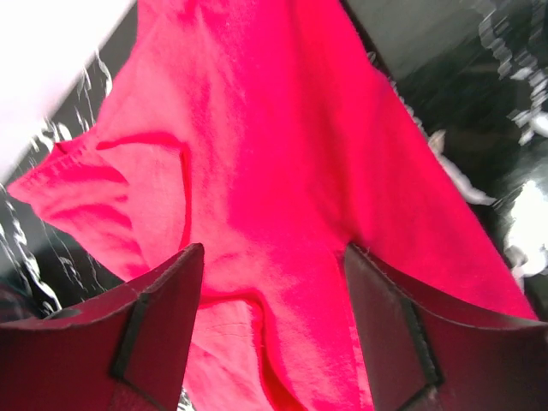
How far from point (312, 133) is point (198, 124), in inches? 2.2 inches.
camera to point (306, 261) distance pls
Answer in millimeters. 147 millimeters.
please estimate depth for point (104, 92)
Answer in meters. 0.202 meters.
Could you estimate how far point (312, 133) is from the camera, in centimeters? 13.0 centimeters.
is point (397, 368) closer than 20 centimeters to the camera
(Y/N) Y.
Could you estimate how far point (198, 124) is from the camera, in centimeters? 15.4 centimeters.
